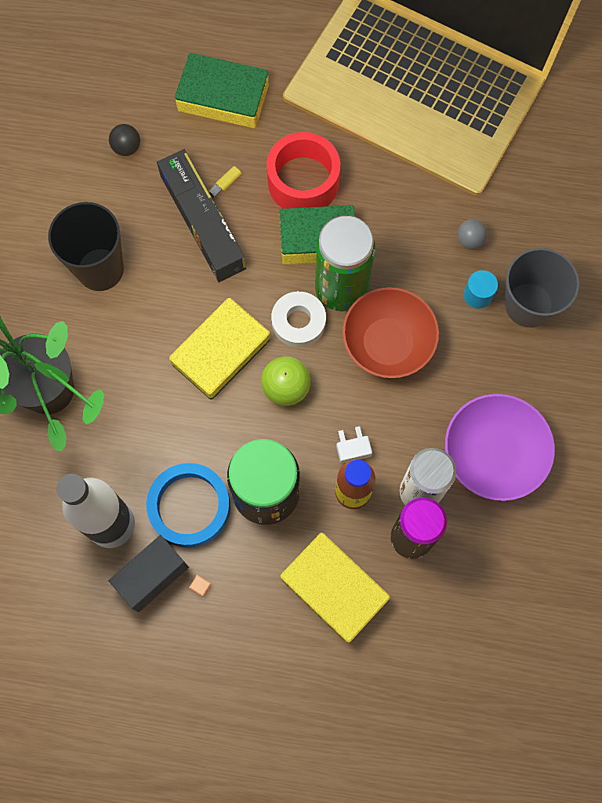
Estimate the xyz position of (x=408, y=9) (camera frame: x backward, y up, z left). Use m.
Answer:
(-1.462, 0.561, -0.154)

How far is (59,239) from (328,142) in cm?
37.9

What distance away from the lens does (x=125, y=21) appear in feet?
4.848

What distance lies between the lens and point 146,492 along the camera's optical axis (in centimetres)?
128.6

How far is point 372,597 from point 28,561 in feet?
1.399

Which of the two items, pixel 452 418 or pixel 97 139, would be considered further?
pixel 97 139

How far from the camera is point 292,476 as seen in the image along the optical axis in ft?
3.834

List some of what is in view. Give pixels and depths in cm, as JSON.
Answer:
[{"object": "bowl", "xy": [500, 447], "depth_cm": 129.8}, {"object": "box", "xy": [201, 216], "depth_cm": 134.6}]

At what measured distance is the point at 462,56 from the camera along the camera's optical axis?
1448 mm

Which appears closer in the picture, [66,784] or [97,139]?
[66,784]

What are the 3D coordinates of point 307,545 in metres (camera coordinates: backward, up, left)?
(-1.268, -0.179, -0.008)

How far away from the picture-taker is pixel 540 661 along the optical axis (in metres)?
1.229

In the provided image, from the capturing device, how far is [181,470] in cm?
127.0

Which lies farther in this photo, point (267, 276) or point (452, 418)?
point (267, 276)

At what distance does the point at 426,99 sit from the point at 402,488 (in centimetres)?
56.1

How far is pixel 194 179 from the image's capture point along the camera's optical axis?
1.360 metres

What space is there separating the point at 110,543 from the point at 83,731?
22.2cm

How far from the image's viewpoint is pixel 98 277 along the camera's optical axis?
4.269ft
